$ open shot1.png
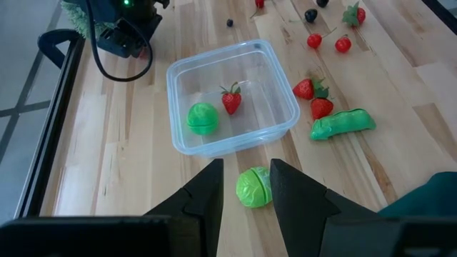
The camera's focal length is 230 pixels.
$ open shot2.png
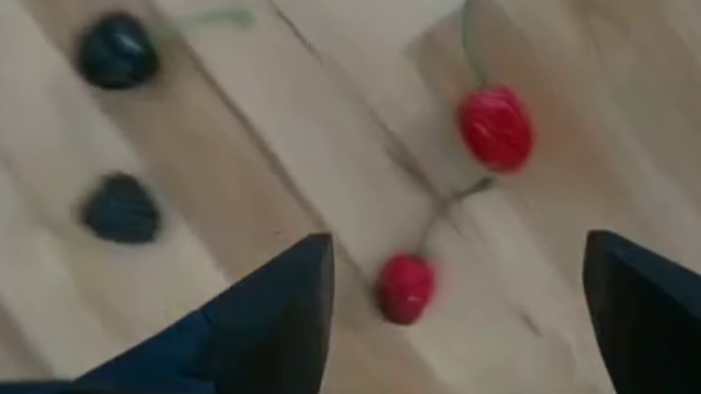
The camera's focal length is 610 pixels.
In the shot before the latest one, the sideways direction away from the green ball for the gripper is left.
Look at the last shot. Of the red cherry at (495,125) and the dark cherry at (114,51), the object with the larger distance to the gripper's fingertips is the dark cherry.
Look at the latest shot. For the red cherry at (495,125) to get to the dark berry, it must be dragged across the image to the left.
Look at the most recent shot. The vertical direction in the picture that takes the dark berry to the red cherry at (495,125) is up.
